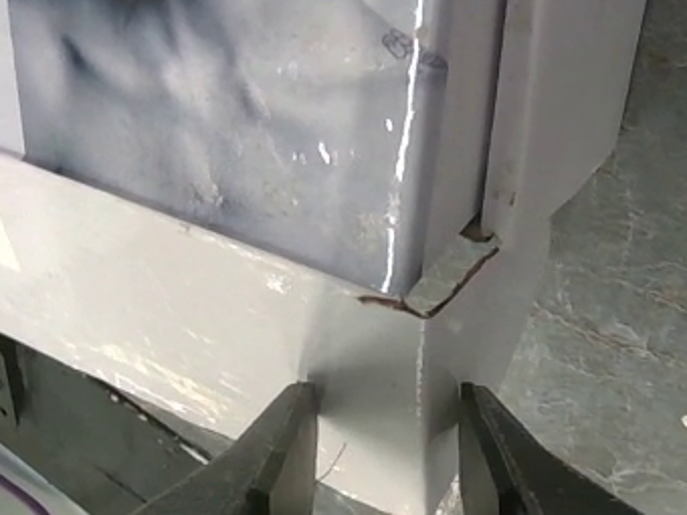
Nearer to camera: the surface at (496,31), or the surface at (615,453)? Answer in a sentence. Between the surface at (496,31) and the surface at (615,453), the one closer to the camera is the surface at (496,31).
Nearer to camera: the surface at (512,112), or the surface at (5,465)? Answer in a sentence. Between the surface at (512,112) and the surface at (5,465), the one closer to the camera is the surface at (512,112).
Nearer to camera: the surface at (120,465), or the surface at (279,17)? Answer in a sentence. Between the surface at (120,465) and the surface at (279,17), the one closer to the camera is the surface at (279,17).
how far is the surface at (496,31) from the surface at (279,17) in real life
(Unit: centimeters) Answer in a sentence. The surface at (279,17) and the surface at (496,31) are 3.1 cm apart.
How much distance separates the camera from the surface at (510,51) (centimeters)? Answer in a sentence. From where the picture was taken, the surface at (510,51) is about 11.7 cm away.
The surface at (120,465) and the surface at (5,465): distance (centimeters)? Answer in a sentence. The segment joining the surface at (120,465) and the surface at (5,465) has a length of 14.0 cm.
Distance between the surface at (615,453) and the surface at (510,51) please
(Unit: centimeters) Answer in a sentence. As the crow flies, the surface at (615,453) to the surface at (510,51) is 14.3 cm.
